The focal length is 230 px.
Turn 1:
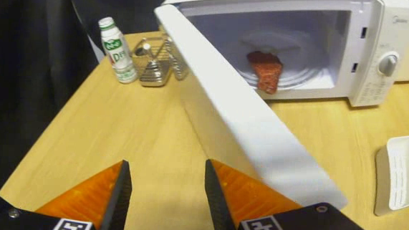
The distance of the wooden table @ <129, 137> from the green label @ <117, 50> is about 23.7 centimeters.
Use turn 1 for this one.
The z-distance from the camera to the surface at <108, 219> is 8.8 centimeters.
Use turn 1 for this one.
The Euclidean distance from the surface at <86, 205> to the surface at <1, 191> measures 52.0 centimeters.
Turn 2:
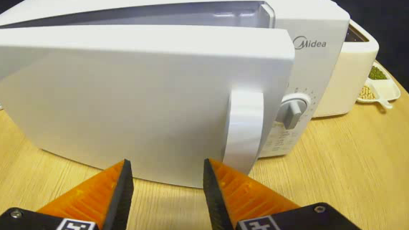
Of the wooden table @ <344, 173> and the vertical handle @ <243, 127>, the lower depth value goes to the vertical handle.
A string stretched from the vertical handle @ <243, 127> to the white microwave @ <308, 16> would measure 10.6 centimeters.
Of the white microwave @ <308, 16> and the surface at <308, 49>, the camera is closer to the white microwave @ <308, 16>.
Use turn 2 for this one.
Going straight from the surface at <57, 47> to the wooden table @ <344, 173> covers 39.4 centimeters.
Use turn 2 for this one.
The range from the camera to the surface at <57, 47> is 13.2 centimeters.
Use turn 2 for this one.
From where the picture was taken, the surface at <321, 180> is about 30.1 centimeters away.
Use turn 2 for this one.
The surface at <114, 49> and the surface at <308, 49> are 15.1 centimeters apart.
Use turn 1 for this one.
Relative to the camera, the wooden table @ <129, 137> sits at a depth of 46.4 centimeters.
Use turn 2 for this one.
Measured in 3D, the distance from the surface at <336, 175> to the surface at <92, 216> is 33.1 centimeters.
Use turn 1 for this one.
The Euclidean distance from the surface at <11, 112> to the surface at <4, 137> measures 11.5 centimeters.
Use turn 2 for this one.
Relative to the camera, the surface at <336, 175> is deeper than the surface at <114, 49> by 17.5 centimeters.
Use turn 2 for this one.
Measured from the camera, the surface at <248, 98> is 14.1 centimeters away.
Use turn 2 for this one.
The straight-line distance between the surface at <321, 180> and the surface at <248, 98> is 25.0 centimeters.
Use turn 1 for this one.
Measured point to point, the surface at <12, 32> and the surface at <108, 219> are 86.7 centimeters apart.
